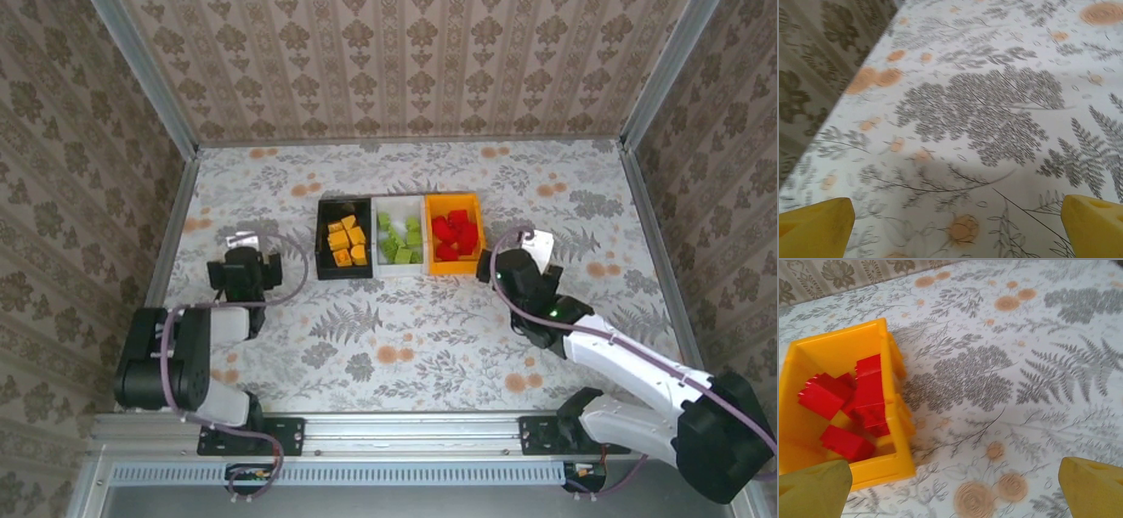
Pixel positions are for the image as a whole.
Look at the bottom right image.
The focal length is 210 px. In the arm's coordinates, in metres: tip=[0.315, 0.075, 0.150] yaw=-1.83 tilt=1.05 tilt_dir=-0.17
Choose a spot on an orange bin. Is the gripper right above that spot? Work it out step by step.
Orange bin: at (894, 421)
Where the gripper would land: (976, 503)
Gap right in the image ~ -0.061 m
Gap up in the image ~ 0.057 m
Image right, in the arm's axes = (cos(yaw), sin(yaw)) = (cos(-1.83), sin(-1.83)) = (-0.256, -0.967)
Image up, in the arm's axes = (-sin(yaw), cos(yaw)) = (0.967, -0.256)
Move = gap right * image right + gap up * image up = -0.061 * (-0.256, -0.967) + 0.057 * (0.967, -0.256) = (0.071, 0.044) m
New position = tip + move = (0.315, 0.075) + (0.071, 0.044) = (0.386, 0.119) m
Distance to move = sqrt(0.071**2 + 0.044**2) = 0.084 m
Lined up (within 0.02 m)? 0.084 >= 0.02, so no
